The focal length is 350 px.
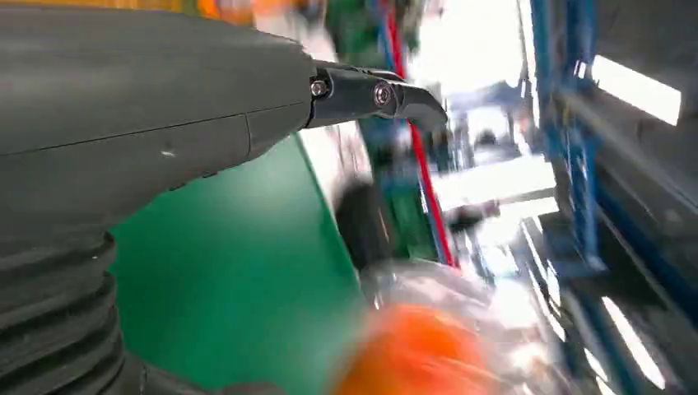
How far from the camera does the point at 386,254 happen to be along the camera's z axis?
39.85 inches

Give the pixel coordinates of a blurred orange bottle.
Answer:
(420, 355)
